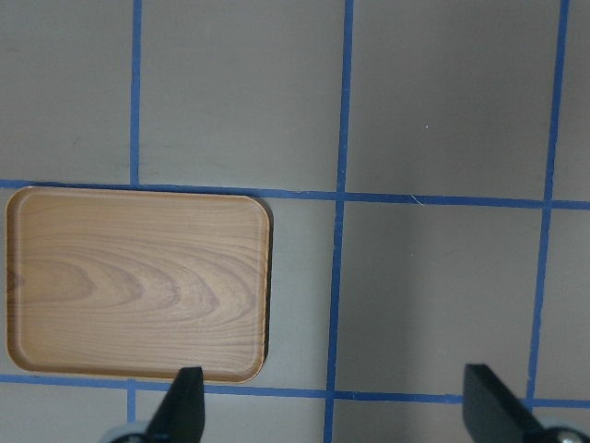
depth to the surface at x=563, y=80:
490 millimeters.
the surface at x=134, y=250 or the surface at x=478, y=372 in front:
The surface at x=478, y=372.
true distance the surface at x=478, y=372 to the surface at x=292, y=129:
398 millimeters.
camera range to the surface at x=407, y=217:
504 millimeters.
the surface at x=227, y=135 to the surface at x=563, y=80 straight line:
393 millimeters.
distance camera to the surface at x=515, y=226:
503 millimeters.
the surface at x=227, y=135 distance to camera:
500 millimeters.
estimated depth of the surface at x=292, y=129:
499 millimeters.
